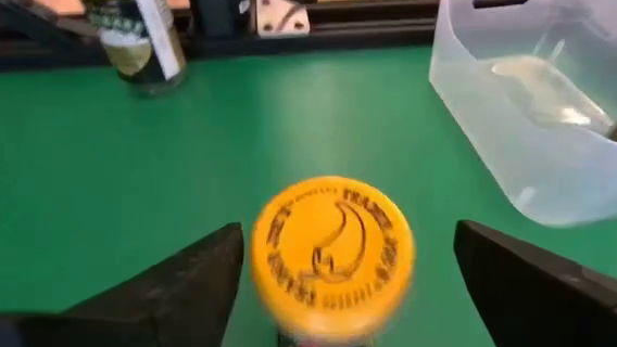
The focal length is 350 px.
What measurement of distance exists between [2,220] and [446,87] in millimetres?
333

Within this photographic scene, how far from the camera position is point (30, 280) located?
0.202m

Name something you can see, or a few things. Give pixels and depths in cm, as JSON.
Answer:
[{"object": "yellow lid", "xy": [332, 257], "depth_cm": 10.2}]

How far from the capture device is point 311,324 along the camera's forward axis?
0.301 feet

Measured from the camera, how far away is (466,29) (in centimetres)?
32.2

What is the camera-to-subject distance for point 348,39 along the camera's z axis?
33.8 centimetres

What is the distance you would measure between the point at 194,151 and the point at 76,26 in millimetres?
186

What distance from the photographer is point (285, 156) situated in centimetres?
25.8

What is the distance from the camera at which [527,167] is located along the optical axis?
0.702 ft

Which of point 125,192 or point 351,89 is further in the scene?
point 351,89

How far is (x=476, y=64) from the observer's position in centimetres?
24.3

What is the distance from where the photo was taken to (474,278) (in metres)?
0.094

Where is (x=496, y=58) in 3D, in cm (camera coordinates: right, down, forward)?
(17.7, -10.9, 32.9)

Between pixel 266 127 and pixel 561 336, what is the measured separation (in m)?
0.236

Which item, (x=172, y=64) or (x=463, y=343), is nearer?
(x=463, y=343)

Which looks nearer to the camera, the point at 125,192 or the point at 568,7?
the point at 125,192

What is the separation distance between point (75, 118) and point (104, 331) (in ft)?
0.974

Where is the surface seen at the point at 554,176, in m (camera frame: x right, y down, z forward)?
(0.142, 0.002, 0.200)
